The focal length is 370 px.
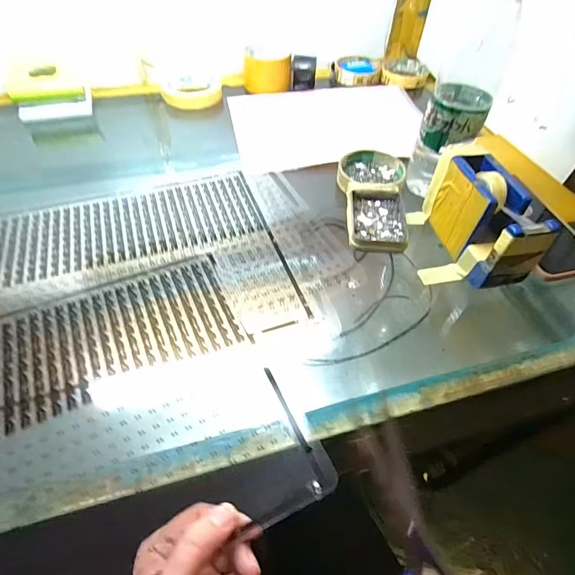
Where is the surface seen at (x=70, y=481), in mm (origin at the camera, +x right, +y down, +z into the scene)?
(-141, 127, 242)

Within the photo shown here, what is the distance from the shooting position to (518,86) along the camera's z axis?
1.617 ft

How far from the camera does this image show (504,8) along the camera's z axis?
19.16 inches

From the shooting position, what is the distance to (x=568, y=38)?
1.368 ft

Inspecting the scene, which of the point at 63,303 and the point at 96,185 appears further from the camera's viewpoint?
the point at 96,185

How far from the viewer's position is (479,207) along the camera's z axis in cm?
33.3

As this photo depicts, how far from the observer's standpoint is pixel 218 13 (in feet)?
2.404

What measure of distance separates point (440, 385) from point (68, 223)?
0.397 metres

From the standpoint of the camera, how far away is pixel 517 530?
2.823 ft

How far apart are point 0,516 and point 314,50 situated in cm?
87.5

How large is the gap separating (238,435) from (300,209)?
25.8 cm

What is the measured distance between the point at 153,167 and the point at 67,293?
463 mm

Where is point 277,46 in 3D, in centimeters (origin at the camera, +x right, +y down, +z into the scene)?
(-2.1, -50.4, 77.7)

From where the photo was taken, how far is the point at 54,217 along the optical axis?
0.399 m

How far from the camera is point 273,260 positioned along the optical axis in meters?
0.376

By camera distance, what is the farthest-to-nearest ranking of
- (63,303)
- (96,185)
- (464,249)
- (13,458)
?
(96,185), (464,249), (63,303), (13,458)

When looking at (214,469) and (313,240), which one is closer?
(214,469)

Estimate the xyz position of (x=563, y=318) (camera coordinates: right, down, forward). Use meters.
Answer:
(0.393, 0.043, 0.529)

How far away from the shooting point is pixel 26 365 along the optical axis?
28.7 centimetres

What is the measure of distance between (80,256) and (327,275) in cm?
24.3

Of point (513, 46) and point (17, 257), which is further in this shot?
point (513, 46)

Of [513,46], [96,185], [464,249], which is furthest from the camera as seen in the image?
[96,185]

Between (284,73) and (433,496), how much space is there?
945 millimetres
